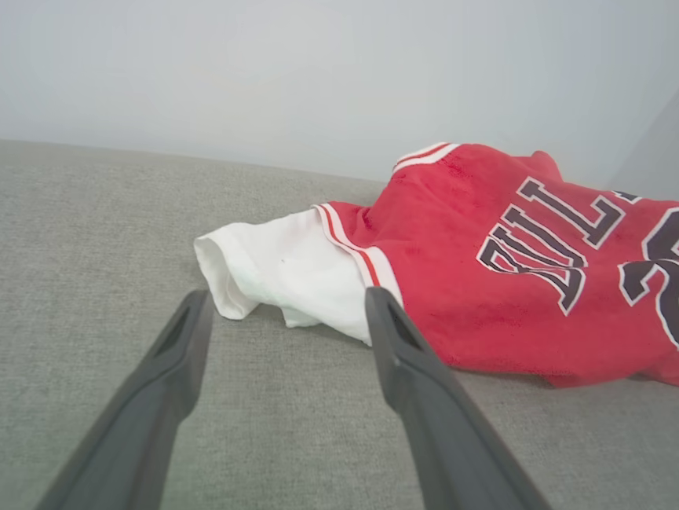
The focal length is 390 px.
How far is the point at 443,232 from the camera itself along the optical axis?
25.2 cm

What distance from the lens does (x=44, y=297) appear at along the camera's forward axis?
0.625 feet

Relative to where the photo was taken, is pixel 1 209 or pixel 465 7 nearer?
pixel 1 209

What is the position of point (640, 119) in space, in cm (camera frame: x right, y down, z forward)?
(47.8, -21.7, 64.5)

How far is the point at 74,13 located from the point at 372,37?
33.2 cm

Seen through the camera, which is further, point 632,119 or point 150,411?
point 632,119

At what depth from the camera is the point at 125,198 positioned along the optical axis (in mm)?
268

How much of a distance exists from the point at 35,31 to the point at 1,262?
32.0 centimetres

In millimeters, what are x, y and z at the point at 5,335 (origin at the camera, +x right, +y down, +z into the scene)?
(-163, 40, 171)

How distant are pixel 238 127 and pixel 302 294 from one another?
0.36m

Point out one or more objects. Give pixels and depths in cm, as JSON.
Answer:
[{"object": "garment", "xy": [541, 271], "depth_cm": 23.3}]

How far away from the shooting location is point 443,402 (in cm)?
7.3

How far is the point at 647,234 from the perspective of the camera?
0.25 m

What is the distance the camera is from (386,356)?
86 millimetres

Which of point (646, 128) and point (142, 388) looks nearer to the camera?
point (142, 388)

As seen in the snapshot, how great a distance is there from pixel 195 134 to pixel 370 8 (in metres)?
0.26

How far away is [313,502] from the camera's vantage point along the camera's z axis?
161 mm

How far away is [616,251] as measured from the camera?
0.832 feet
